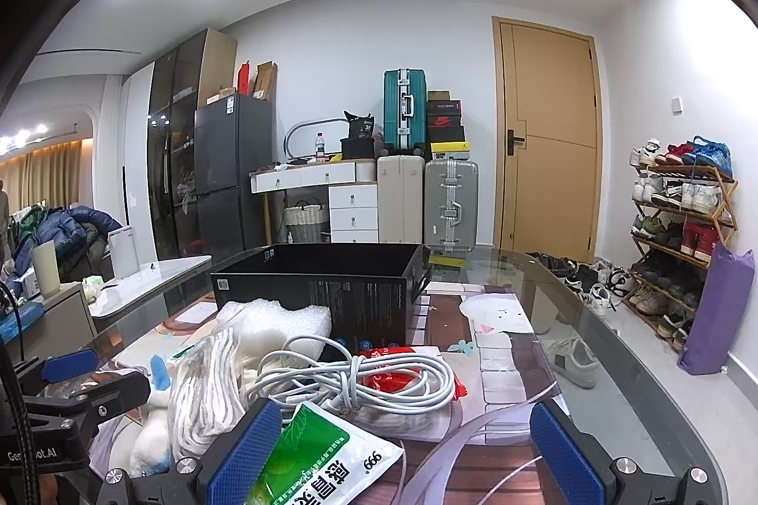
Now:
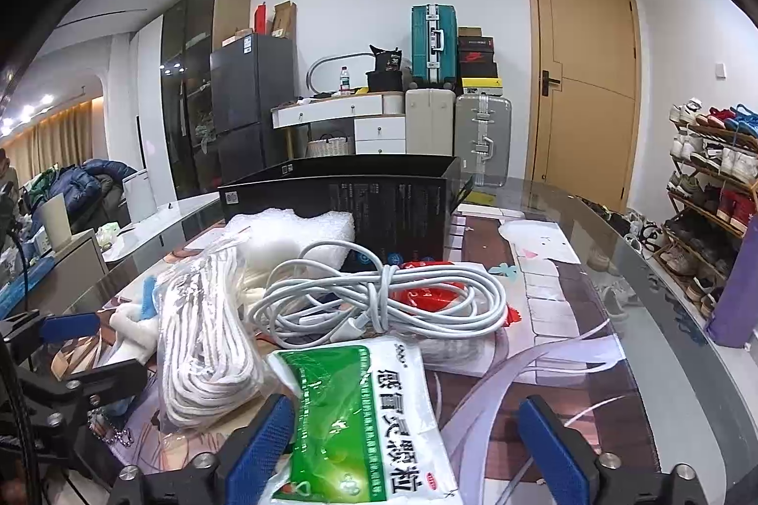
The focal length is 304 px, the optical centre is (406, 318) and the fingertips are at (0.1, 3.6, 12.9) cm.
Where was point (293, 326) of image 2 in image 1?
[281, 404]
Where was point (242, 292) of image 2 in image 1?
[237, 370]
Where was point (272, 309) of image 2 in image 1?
[264, 390]
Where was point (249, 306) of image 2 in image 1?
[244, 385]
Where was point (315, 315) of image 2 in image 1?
[299, 394]
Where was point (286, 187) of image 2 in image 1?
[272, 280]
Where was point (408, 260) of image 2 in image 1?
[375, 347]
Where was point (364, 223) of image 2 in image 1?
[339, 316]
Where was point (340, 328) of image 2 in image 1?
[319, 407]
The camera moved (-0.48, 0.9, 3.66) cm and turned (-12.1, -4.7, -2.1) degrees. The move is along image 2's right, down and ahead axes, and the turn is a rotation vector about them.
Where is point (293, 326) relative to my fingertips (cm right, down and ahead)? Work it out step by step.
Same point in image 1: (281, 404)
Lens distortion: too large to triangulate
Depth ≈ 14.6 cm
Right of the camera ≈ -5.7 cm
Down from the camera ≈ 0.4 cm
Offset = (right, down, depth) - fingertips = (-5.7, 0.4, 14.6) - (0.1, 3.6, 12.9) = (-5.8, -3.2, 1.7) cm
Would closing now pinch that exact spot? no
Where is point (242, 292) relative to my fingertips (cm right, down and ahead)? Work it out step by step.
Same point in image 1: (237, 370)
Lens distortion: too large to triangulate
Depth ≈ 15.8 cm
Right of the camera ≈ -9.6 cm
Down from the camera ≈ -1.5 cm
Offset = (right, down, depth) - fingertips = (-9.6, -1.5, 15.8) - (0.1, 3.6, 12.9) = (-9.7, -5.1, 2.9) cm
Would closing now pinch that exact spot? no
